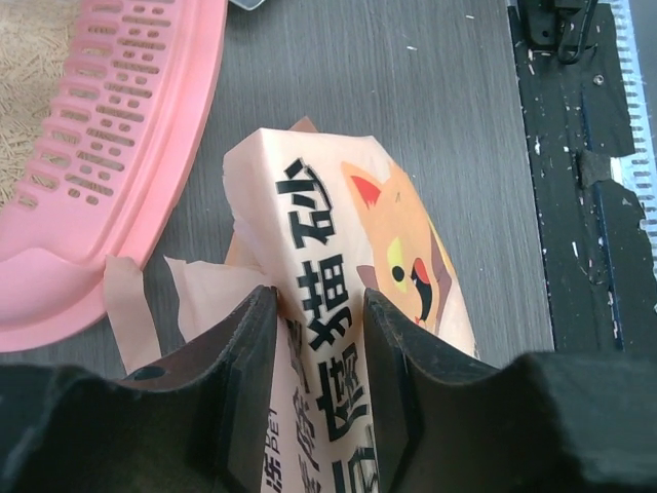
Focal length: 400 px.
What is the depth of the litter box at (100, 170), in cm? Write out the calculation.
Real size ≈ 7.3 cm
Endpoints: (35, 145), (177, 200)
Apparent size = √((177 − 35)² + (200 − 145)²) = 152 px
Distance = focal length × real size ÷ apparent size = 400 × 7.3 ÷ 152 = 19.2 cm
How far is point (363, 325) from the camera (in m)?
0.15
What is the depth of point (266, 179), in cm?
13.2
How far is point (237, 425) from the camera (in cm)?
8.2
